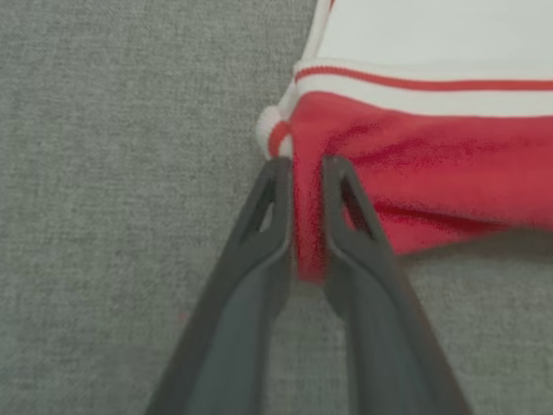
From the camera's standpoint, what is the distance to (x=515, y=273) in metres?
0.12

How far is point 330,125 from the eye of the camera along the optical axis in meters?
0.11

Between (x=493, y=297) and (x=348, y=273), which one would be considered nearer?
(x=348, y=273)

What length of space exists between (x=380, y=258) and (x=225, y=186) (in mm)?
56

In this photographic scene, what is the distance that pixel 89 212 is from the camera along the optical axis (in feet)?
0.39

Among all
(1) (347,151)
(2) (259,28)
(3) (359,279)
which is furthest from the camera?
(2) (259,28)

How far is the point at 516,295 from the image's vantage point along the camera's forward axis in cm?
12.2

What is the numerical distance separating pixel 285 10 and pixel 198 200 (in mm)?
68

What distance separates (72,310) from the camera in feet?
0.37

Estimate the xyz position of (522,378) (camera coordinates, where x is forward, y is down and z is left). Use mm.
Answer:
(117, 40, -58)

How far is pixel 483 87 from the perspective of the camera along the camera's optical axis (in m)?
0.13

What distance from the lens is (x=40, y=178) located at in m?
0.12

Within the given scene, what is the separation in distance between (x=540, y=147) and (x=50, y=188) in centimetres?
12.5

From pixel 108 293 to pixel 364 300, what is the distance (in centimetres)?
6.6

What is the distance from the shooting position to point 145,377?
0.364 ft

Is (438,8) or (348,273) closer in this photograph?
(348,273)

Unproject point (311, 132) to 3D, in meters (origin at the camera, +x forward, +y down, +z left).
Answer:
(0.112, -0.018, -0.008)

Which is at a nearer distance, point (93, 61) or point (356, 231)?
point (356, 231)

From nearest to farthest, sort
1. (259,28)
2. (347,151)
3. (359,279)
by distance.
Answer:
(359,279) → (347,151) → (259,28)

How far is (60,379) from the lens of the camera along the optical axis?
11.0 cm

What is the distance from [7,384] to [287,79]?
10.0 centimetres

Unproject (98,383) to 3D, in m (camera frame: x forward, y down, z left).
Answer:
(0.110, 0.038, 0.038)

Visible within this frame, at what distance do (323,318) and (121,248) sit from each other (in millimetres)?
50
